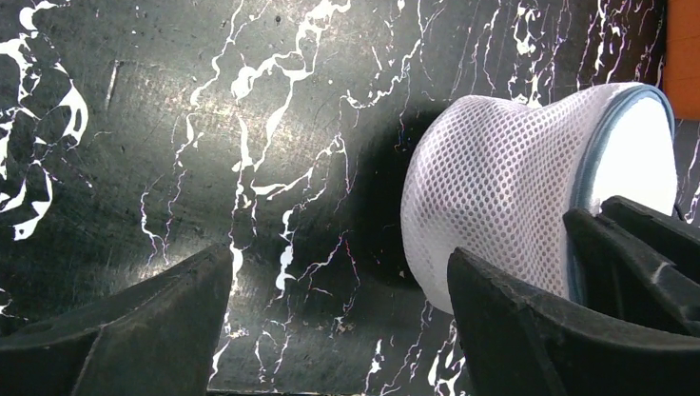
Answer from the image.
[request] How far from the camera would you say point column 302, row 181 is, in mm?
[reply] Around 267 millimeters.
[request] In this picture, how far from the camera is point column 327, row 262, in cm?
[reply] The camera is 28.2 centimeters from point column 327, row 262.
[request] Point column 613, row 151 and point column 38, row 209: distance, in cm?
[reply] Straight line: 28.8 centimeters.
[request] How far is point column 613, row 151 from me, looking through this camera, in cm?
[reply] Depth: 21.0 centimeters.
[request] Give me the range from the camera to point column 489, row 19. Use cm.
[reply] Roughly 33.9 centimeters from the viewpoint.
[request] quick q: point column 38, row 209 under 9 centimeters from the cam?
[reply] Nope.
